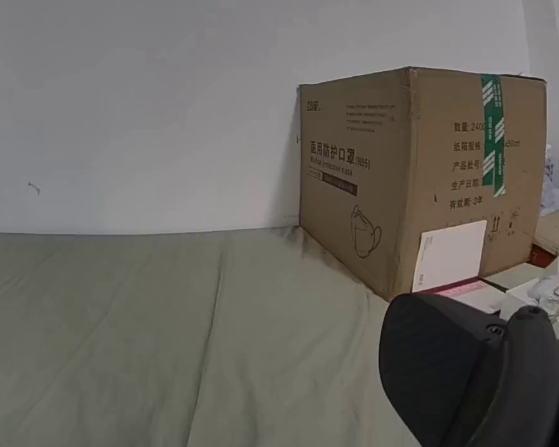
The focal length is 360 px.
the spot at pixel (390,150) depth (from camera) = 77.4 cm
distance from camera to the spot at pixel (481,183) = 79.6 cm
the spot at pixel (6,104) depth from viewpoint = 89.1 cm
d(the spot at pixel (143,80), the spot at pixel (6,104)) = 48.6 cm
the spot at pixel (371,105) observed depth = 81.9 cm
